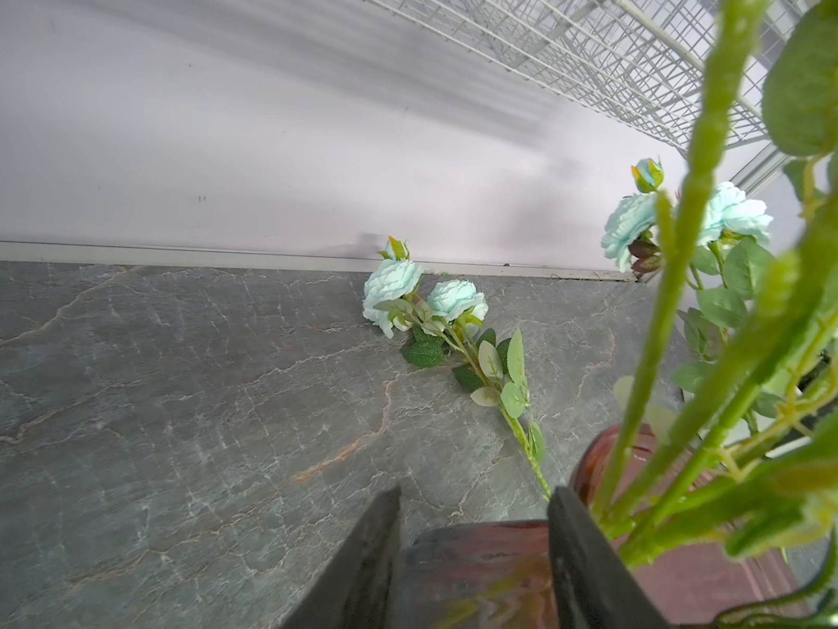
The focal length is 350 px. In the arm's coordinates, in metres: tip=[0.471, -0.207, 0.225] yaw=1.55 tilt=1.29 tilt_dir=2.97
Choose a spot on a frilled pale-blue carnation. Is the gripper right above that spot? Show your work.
Frilled pale-blue carnation: pixel (392, 280)
Where the gripper would land: (324, 611)
Gap right in the picture ≈ -0.013 m (as if seen from straight overhead; perspective puts the point's pixel right of the landing spot)
Gap up in the picture ≈ 0.219 m
Picture right, in the arm's axes = (cos(yaw), sin(yaw)) = (cos(1.55), sin(1.55)) = (0.021, 1.000)
Picture up, in the arm's axes = (-sin(yaw), cos(yaw)) = (-1.000, 0.021)
Move = gap right · picture right + gap up · picture up = -0.013 · (0.021, 1.000) + 0.219 · (-1.000, 0.021) = (-0.219, -0.008) m
Target = tip + move = (0.471, -0.207) + (-0.219, -0.008) = (0.252, -0.215) m
Length of the move = √((-0.219)² + (-0.008)²) = 0.219 m
Lined up (within 0.02 m)? 0.219 ≥ 0.02, so no
